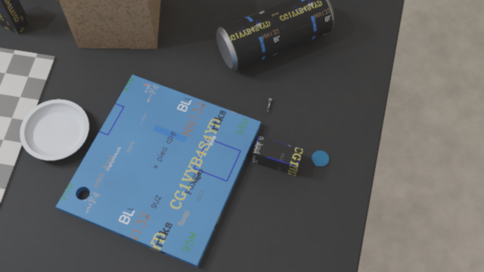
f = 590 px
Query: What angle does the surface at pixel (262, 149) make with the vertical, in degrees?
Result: 90 deg
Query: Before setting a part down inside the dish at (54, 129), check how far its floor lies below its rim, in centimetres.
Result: 0.9 centimetres
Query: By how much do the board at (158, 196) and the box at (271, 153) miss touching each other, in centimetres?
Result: 0.6 centimetres
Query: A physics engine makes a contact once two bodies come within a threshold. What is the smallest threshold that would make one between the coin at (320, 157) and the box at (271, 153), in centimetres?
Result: 1.1 centimetres
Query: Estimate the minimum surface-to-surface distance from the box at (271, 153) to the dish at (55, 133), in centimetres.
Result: 18.2 centimetres
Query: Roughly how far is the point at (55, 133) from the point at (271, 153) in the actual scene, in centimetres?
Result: 24.1 centimetres
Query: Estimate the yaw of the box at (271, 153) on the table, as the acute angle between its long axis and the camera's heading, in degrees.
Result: 73 deg
